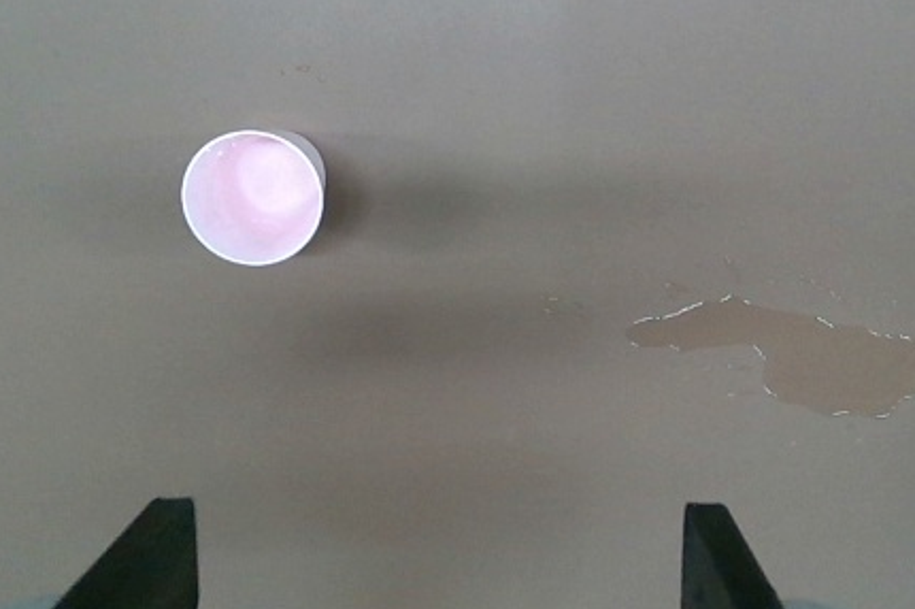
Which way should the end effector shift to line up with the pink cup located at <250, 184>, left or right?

The pink cup located at <250, 184> lies to the gripper's left.

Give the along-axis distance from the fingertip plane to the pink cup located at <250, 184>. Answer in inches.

To be level with the pink cup located at <250, 184>, the gripper must still advance 14.6 inches.

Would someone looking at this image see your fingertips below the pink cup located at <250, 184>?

Yes.

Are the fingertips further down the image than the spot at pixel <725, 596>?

No.

